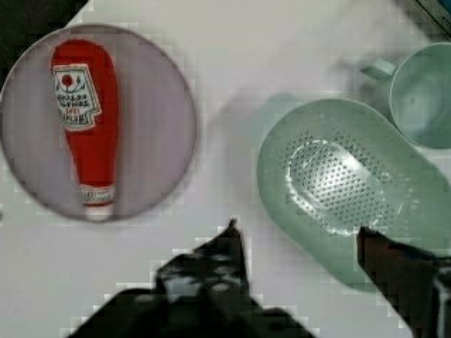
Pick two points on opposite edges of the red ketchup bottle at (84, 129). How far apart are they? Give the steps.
Real size ≈ 5.9 cm
Edges: (65, 133), (116, 125)
Size in pixels = √((116 - 65)² + (133 - 125)²) = 52 px
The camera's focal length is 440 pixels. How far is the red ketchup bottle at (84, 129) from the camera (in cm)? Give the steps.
Depth = focal length · real size / size in pixels = 440 · 5.9 / 52 = 49.9 cm
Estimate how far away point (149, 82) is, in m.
0.557
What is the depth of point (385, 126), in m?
0.509
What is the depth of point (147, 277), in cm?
56.0
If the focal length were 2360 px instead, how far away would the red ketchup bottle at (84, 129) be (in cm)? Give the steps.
Depth = focal length · real size / size in pixels = 2360 · 5.9 / 52 = 267.8 cm
